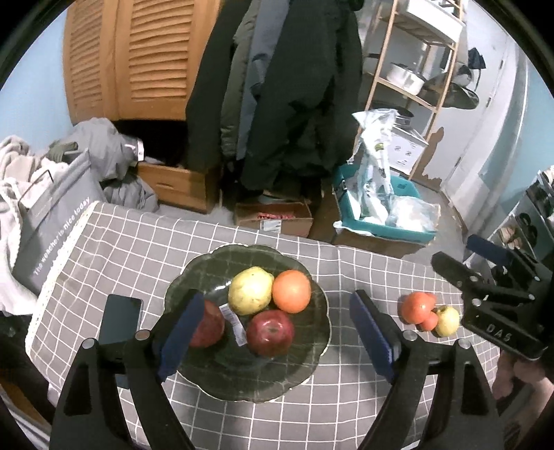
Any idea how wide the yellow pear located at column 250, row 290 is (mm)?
Just about 62 mm.
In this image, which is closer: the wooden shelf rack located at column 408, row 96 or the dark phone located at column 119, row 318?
The dark phone, I think.
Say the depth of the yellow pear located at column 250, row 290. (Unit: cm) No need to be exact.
Looks like 29 cm.
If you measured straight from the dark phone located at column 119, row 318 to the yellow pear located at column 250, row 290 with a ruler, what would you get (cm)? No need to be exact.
Approximately 23 cm.
